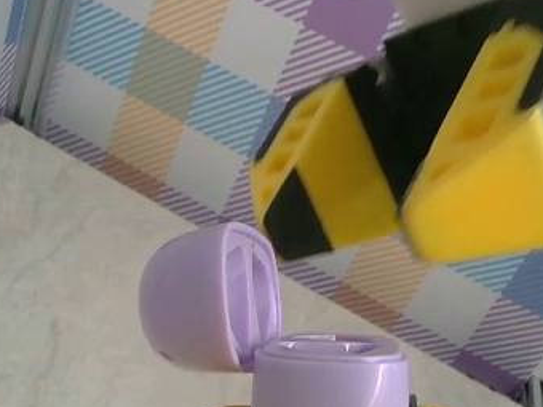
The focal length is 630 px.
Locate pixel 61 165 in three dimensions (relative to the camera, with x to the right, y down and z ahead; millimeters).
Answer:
(-243, -44, 752)

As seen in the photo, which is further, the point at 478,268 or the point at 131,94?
the point at 131,94

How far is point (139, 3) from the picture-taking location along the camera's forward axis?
76.5 cm

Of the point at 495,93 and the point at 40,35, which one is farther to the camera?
the point at 40,35

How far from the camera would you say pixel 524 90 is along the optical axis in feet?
0.449

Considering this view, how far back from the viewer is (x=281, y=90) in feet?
2.432

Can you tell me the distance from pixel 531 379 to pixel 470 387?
12.6cm

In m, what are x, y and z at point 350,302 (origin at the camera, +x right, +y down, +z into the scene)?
(0.103, 0.128, 0.802)

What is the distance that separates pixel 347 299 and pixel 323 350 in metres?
0.740

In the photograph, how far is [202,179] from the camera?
817 mm

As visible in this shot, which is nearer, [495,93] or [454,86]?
[495,93]

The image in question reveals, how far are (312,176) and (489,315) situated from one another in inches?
24.75

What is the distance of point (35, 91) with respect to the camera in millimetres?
830

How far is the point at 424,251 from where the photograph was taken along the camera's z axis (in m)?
0.138

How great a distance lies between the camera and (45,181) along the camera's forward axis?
710 millimetres

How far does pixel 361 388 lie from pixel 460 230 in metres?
0.075

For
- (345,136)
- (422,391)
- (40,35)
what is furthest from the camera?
(40,35)

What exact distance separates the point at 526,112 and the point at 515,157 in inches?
0.40

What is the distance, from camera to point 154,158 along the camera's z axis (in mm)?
830

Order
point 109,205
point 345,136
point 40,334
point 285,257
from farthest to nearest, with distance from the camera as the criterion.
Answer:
point 109,205, point 40,334, point 345,136, point 285,257

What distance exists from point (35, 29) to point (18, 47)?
0.033 meters

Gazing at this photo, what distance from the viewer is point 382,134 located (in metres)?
0.210

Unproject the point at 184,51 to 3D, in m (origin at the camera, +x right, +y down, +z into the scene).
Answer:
(-0.103, -0.182, 0.767)
